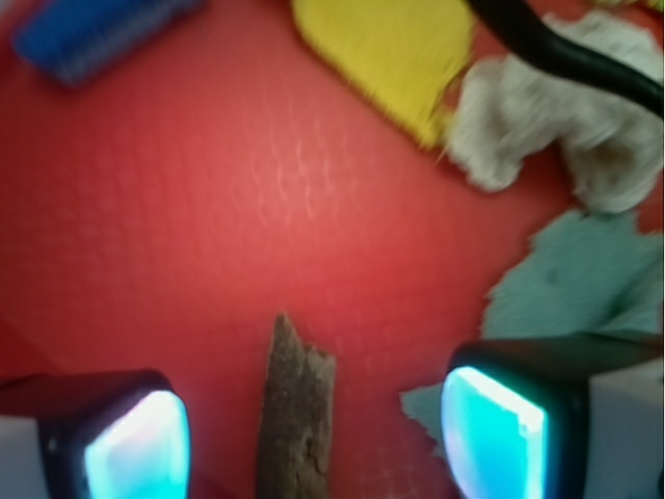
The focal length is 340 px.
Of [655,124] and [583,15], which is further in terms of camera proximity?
[583,15]

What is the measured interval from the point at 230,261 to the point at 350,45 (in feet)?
0.304

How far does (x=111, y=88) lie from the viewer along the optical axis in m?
0.123

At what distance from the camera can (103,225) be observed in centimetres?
12.1

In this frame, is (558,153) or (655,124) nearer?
(655,124)

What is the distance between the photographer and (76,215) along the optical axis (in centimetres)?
12.0

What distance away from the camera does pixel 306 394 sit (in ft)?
0.347

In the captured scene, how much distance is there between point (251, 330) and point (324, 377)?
32mm

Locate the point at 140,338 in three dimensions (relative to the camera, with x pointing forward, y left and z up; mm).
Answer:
(119, 62, -30)

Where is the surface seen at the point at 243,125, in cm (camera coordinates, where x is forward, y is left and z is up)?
(12.6, 2.7, 4.8)

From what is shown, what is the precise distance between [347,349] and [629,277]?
0.371 ft

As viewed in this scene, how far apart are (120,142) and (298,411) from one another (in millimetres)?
113

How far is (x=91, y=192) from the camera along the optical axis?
12.1 cm

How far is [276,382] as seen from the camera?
0.108 metres

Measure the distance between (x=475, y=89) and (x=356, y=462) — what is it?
141mm

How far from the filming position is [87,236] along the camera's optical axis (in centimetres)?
12.0

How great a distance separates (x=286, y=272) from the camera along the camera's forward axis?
123 millimetres

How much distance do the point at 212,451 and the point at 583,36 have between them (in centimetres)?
20.0

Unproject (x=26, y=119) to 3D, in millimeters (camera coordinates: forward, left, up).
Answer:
(120, 110, 52)

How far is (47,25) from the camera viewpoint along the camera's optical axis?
0.348ft
